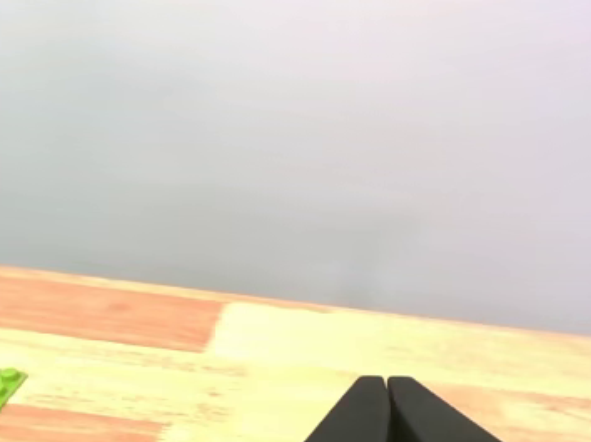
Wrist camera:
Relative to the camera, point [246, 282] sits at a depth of 111.2 cm.
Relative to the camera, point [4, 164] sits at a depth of 108.1 cm.
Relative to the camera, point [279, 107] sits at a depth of 100.0 cm.
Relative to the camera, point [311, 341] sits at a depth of 47.2 cm.
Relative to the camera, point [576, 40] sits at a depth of 91.6 cm.
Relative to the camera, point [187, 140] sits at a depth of 103.5 cm.
